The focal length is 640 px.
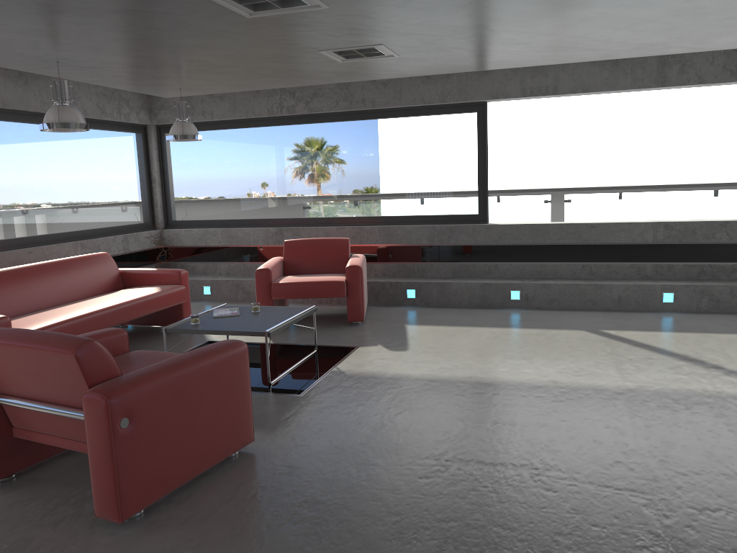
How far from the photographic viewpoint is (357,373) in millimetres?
5244

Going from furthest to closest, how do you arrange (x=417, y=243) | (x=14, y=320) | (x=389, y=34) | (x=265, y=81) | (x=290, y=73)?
(x=417, y=243), (x=265, y=81), (x=290, y=73), (x=14, y=320), (x=389, y=34)

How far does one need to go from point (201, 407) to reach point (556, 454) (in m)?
1.98

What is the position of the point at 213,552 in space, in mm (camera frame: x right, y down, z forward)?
(-671, 1194, 2761)

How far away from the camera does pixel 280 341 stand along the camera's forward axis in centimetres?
639

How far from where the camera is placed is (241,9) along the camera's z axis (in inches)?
157

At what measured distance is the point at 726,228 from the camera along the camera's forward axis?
23.4 ft

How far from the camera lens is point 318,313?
769cm

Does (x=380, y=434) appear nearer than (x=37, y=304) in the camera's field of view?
Yes

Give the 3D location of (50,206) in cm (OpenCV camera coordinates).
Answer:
(-373, -82, 750)

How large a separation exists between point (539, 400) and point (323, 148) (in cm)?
518

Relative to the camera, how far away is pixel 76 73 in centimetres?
588

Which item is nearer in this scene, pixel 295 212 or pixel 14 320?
pixel 14 320

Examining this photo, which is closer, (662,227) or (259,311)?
(259,311)

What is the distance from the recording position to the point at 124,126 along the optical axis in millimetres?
8651

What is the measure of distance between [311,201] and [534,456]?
5.81m

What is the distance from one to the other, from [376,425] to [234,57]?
3336 mm

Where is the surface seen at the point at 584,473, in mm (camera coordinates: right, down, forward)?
(1136, 1034, 3354)

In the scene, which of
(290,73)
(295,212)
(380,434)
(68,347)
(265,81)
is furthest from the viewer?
(295,212)

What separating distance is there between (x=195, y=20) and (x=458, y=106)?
14.3 ft

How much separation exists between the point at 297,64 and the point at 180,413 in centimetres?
374

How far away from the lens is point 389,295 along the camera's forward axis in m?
8.01

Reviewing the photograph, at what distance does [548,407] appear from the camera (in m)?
4.32
